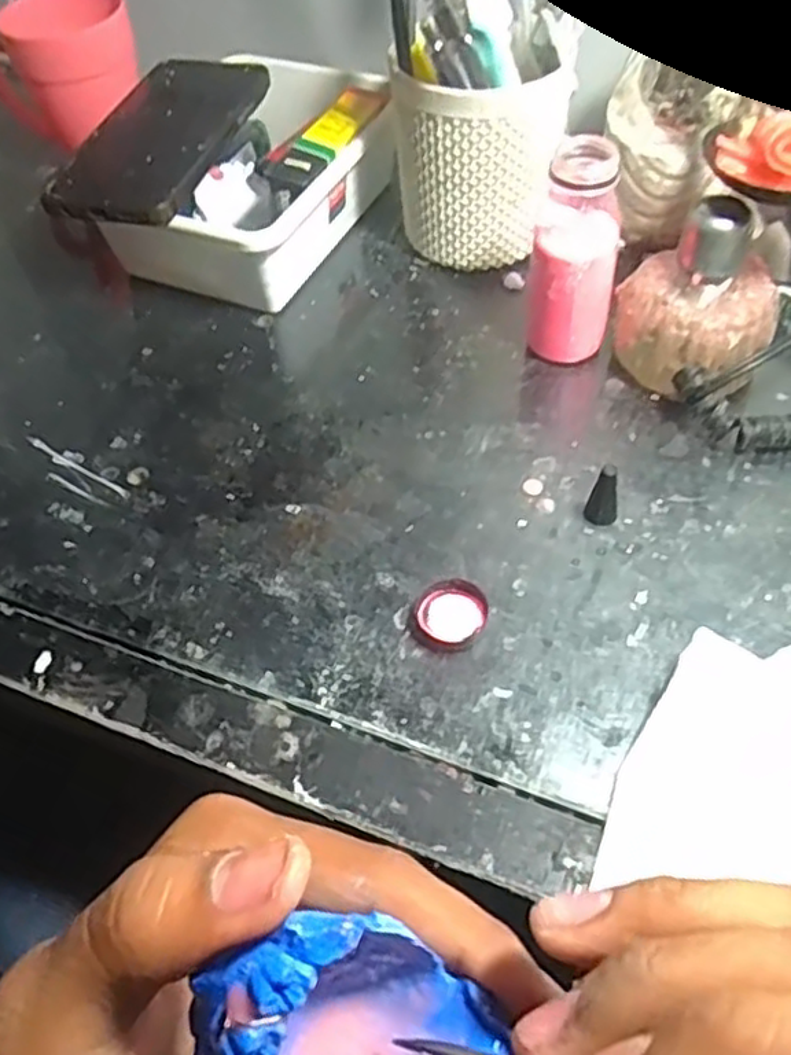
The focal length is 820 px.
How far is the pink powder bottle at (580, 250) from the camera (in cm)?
41.3
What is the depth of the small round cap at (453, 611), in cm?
34.9
